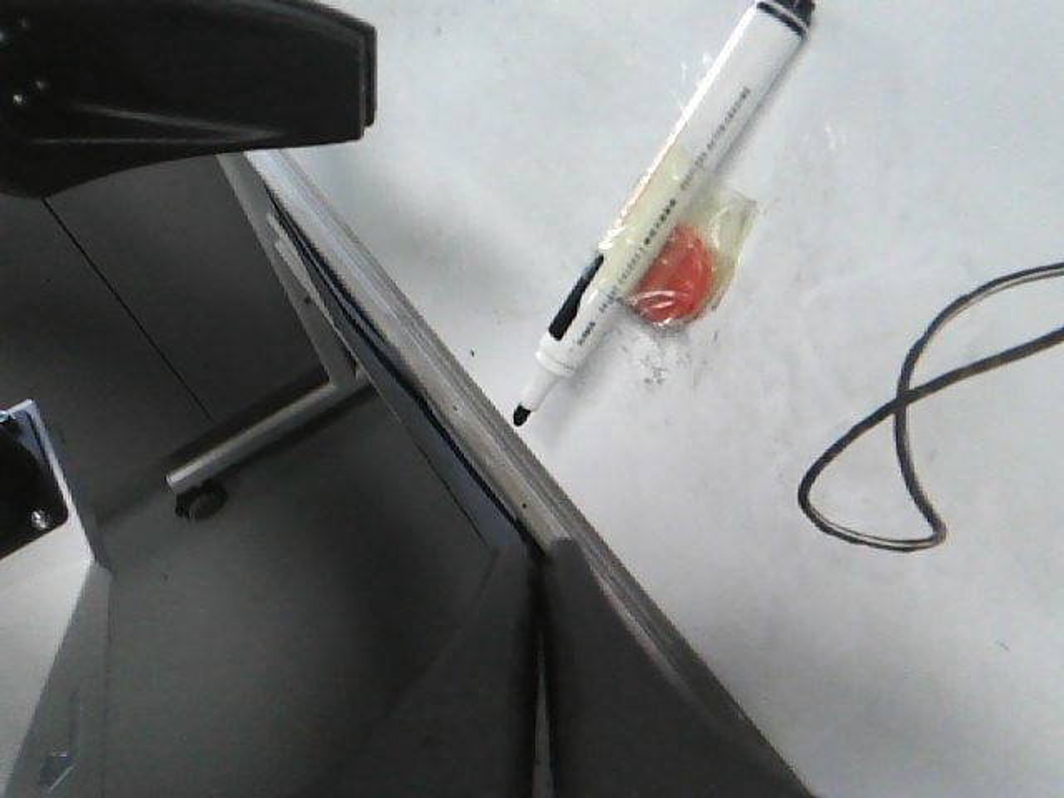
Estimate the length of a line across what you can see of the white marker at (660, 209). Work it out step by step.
Physical size: about 1.4 cm
Endpoints: (633, 192), (676, 220)
Apparent size = sqrt((676 - 633)^2 + (220 - 192)^2) = 51 px
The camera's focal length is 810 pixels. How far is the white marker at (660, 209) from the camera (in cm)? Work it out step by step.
Distance from the camera = focal length * physical size / apparent size = 810 * 1.4 / 51 = 22.2 cm
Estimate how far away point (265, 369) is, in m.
1.239
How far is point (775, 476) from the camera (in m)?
0.222
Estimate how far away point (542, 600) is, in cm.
9.2
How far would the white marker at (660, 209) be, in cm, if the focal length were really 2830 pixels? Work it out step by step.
Distance from the camera = focal length * physical size / apparent size = 2830 * 1.4 / 51 = 77.7 cm
